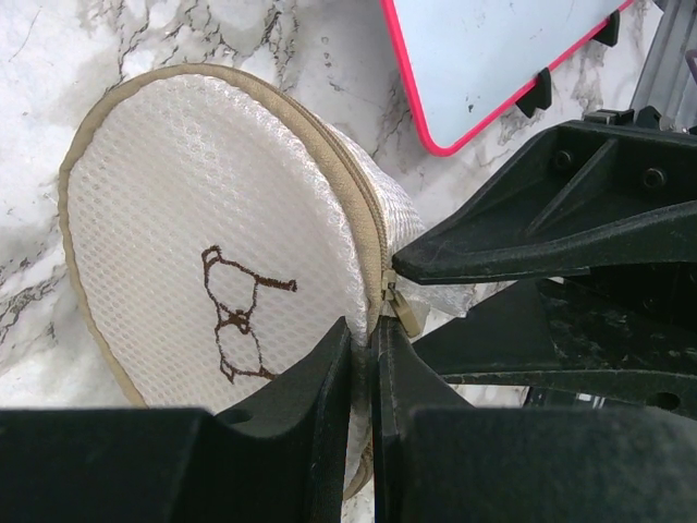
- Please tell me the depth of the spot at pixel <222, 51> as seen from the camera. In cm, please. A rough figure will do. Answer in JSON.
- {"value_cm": 31}
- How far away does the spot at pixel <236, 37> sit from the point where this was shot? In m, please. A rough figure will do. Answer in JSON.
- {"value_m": 0.31}
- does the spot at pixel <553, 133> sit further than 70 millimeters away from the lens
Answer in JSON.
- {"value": true}
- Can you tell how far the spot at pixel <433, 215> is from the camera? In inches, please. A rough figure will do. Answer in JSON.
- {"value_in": 14}
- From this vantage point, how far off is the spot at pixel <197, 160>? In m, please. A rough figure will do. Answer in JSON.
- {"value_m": 0.15}
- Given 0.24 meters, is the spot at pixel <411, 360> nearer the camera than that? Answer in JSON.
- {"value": true}
